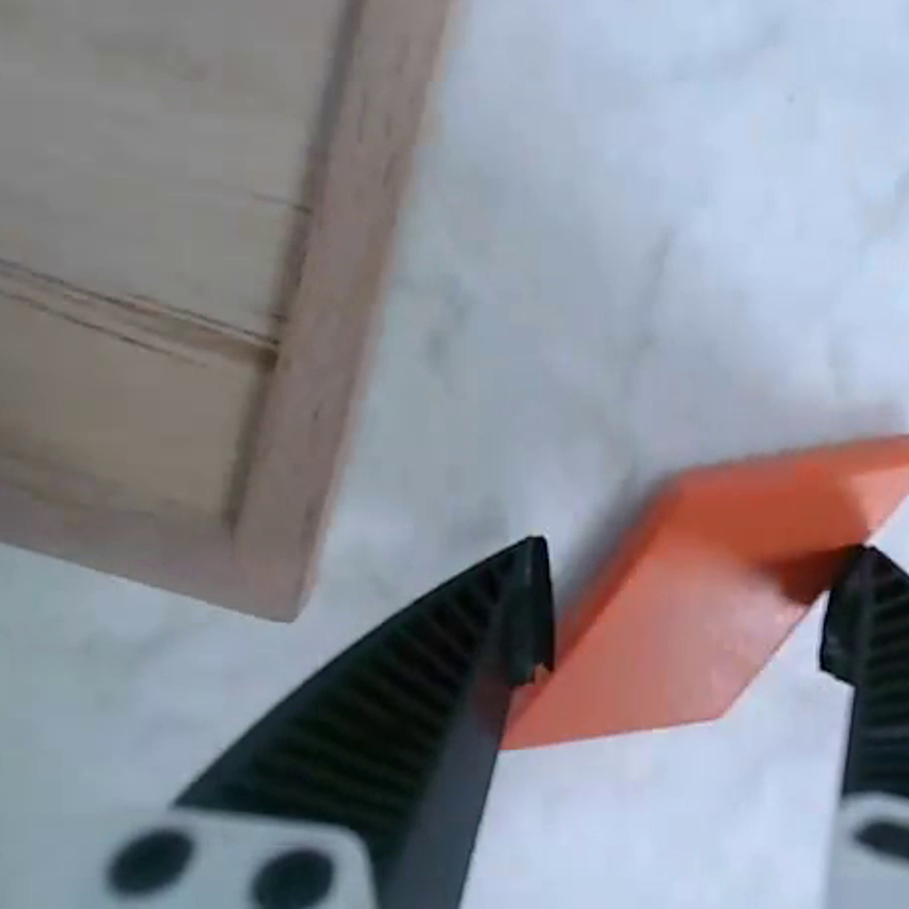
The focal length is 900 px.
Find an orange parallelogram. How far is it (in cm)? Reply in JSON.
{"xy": [723, 621], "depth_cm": 12.2}
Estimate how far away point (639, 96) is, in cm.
11.2
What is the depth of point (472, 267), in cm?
11.8
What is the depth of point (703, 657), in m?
0.123
